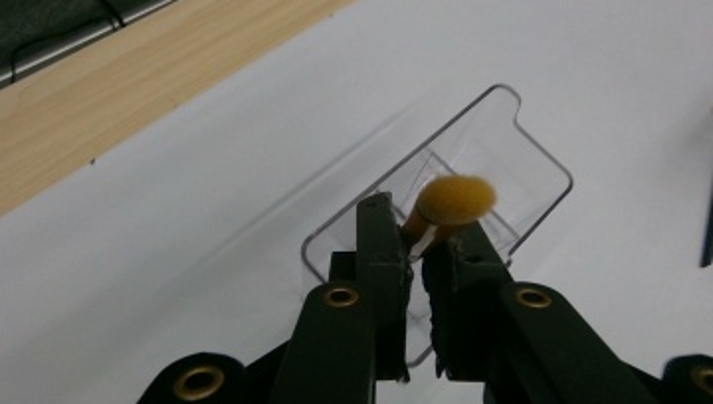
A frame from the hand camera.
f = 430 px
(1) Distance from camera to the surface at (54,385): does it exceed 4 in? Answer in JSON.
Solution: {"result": true}
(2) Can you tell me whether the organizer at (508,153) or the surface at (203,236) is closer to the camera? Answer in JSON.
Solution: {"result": "organizer at (508,153)"}
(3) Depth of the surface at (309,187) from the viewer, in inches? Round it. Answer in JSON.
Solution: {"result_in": 11}
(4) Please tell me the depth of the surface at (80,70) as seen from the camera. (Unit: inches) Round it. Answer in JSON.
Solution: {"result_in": 12}
